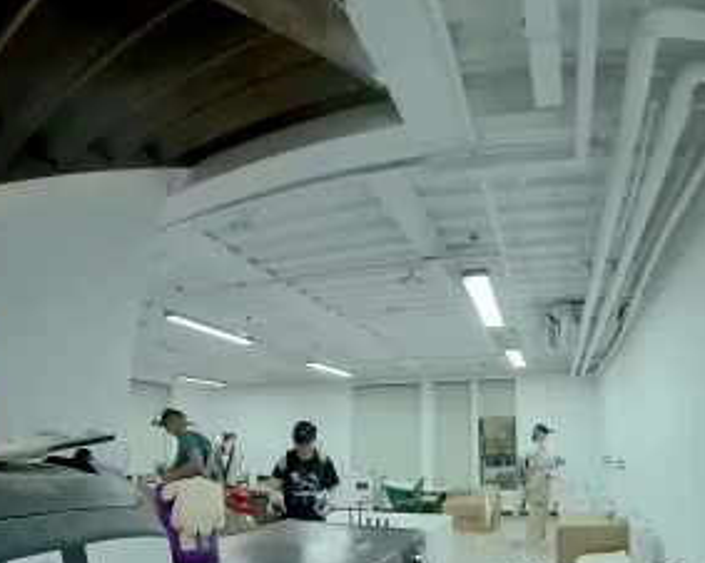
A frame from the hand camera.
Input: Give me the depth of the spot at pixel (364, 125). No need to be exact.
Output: ~170 cm
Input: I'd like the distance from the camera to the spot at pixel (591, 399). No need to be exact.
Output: ~396 cm
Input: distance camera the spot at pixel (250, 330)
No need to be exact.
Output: ~533 cm
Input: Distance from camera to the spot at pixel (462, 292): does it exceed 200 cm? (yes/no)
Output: yes
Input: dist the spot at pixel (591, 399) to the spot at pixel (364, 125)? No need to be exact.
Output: ~428 cm
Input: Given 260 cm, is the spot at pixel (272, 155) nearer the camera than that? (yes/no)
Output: yes
